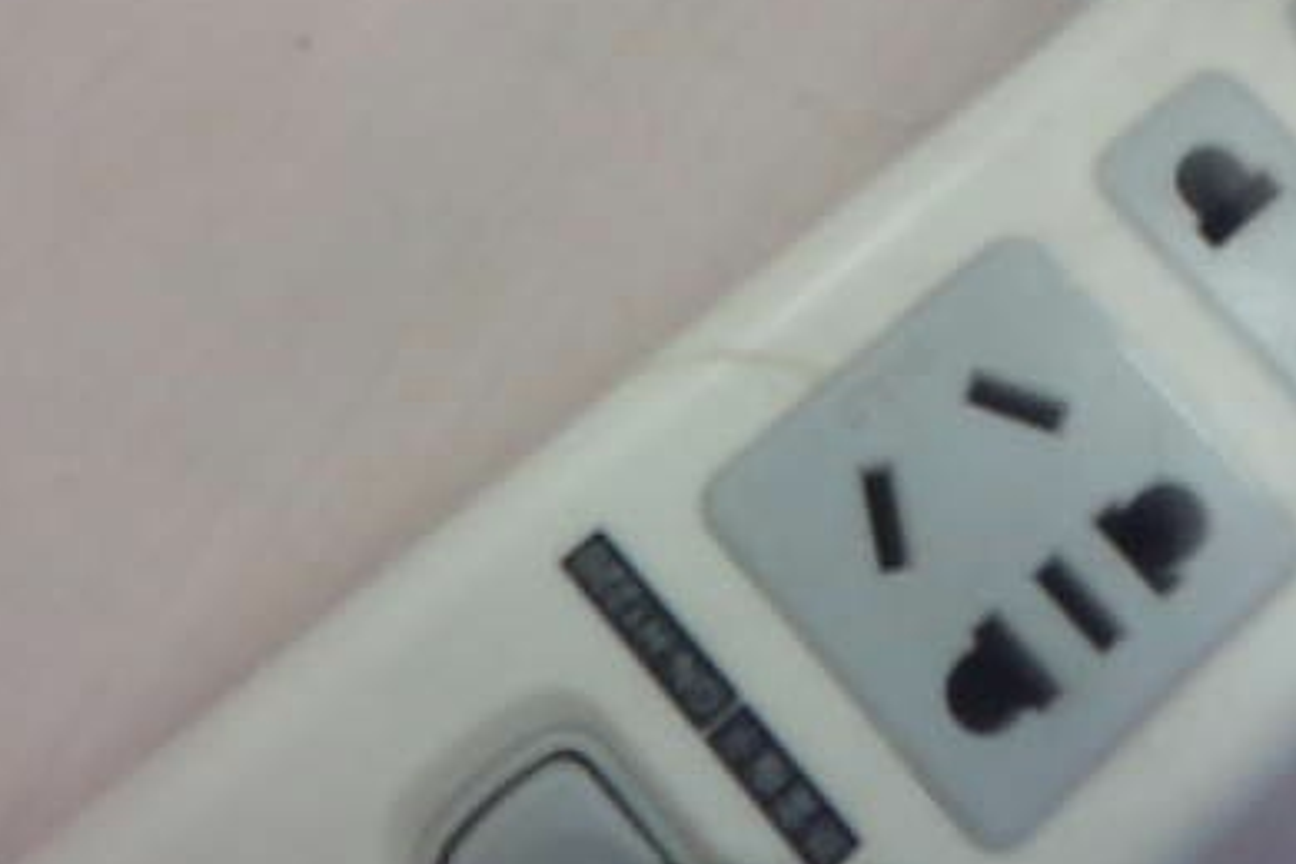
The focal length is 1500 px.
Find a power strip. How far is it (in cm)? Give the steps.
Location: (925, 609)
Edges: (840, 213), (1282, 766)
Size in pixels = √((1282 − 840)² + (766 − 213)²) = 708 px
Real size ≈ 5.3 cm
Depth = focal length × real size ÷ size in pixels = 1500 × 5.3 ÷ 708 = 11.2 cm
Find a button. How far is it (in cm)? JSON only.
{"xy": [553, 862], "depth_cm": 10.2}
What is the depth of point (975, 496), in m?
0.112
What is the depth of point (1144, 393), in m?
0.116
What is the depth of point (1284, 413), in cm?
11.7
